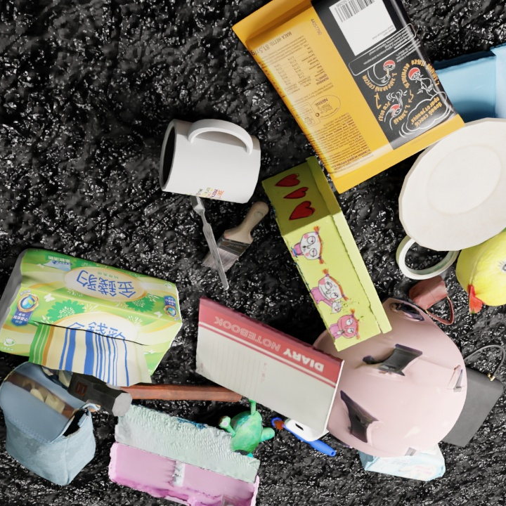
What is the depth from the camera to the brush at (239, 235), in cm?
77.3
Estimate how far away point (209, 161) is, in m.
0.64
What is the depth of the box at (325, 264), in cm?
79.3
